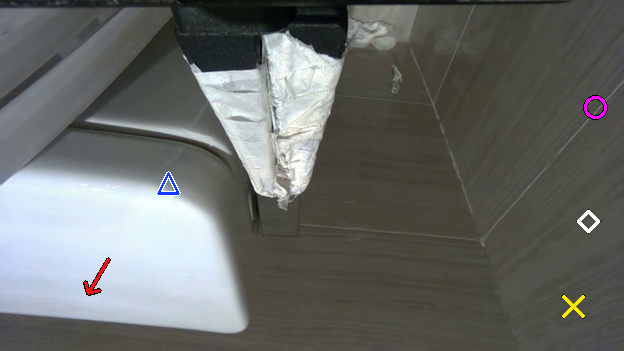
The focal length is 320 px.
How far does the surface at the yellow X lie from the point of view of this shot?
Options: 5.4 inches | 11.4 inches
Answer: 11.4 inches
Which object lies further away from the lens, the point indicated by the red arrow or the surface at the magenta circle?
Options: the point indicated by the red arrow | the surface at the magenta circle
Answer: the surface at the magenta circle
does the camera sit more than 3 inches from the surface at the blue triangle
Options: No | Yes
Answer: Yes
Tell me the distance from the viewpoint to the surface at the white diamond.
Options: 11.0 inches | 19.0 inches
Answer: 11.0 inches
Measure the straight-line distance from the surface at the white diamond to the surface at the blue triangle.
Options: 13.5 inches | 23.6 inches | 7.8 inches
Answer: 13.5 inches
